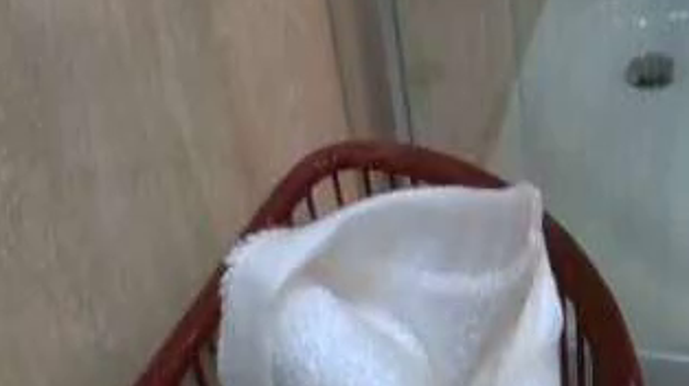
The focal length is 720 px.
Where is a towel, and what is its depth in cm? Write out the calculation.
Position in the image: (391, 325)
Edge pixels: (220, 370), (558, 370)
Size in pixels = 558 - 220 = 338 px
Physical size ≈ 9.8 cm
Depth = focal length × physical size / size in pixels = 720 × 9.8 / 338 = 20.9 cm
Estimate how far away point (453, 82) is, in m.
0.54
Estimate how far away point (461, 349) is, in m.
0.20
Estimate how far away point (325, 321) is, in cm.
18.3
